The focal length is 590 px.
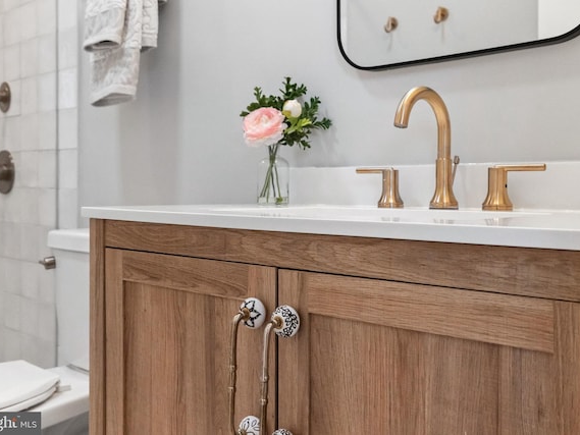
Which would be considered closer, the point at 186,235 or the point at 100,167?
the point at 186,235

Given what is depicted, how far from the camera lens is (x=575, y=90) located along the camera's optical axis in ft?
3.29

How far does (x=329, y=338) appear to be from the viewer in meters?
0.74

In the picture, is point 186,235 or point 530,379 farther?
point 186,235

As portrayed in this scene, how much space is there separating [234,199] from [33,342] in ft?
3.53

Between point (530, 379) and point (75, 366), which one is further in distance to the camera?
point (75, 366)

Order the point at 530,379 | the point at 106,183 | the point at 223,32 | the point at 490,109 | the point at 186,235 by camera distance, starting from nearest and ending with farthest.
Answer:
the point at 530,379, the point at 186,235, the point at 490,109, the point at 223,32, the point at 106,183

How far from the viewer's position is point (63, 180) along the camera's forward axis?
2107 millimetres

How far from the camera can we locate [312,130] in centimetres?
135

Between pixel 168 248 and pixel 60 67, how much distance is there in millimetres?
1427

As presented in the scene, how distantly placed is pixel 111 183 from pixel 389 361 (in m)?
1.45

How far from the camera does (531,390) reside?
1.90 ft

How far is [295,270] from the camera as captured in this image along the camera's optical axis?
78 centimetres

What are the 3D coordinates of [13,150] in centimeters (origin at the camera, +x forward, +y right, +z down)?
(224, -103, -25)

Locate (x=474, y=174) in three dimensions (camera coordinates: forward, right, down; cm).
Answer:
(109, 34, -8)

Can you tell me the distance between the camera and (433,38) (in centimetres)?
116

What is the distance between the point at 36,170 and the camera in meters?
2.17

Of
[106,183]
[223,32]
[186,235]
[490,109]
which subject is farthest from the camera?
[106,183]

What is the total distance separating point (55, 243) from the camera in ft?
5.48

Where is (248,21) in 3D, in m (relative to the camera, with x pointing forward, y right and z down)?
(1.50, -0.11, -0.49)

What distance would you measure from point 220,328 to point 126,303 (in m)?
0.24

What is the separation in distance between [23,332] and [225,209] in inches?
55.7

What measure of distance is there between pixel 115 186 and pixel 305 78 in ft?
2.71
